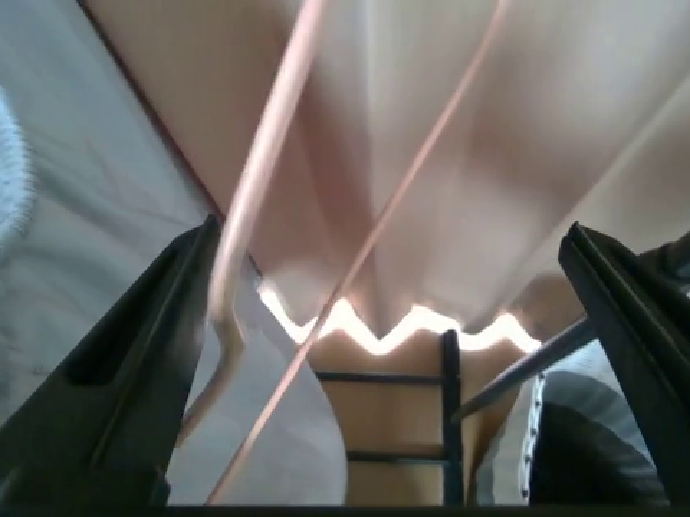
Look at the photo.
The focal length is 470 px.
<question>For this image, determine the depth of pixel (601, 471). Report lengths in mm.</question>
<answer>approx. 828 mm</answer>
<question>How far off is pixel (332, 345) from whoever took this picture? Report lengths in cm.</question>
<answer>approx. 101.6 cm</answer>
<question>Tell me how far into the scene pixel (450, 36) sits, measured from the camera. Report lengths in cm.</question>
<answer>approx. 31.7 cm</answer>
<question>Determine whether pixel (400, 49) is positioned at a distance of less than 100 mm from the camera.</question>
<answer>no</answer>
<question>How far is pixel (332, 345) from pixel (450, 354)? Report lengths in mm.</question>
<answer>approx. 256 mm</answer>
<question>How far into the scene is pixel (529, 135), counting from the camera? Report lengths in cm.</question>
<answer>approx. 40.8 cm</answer>
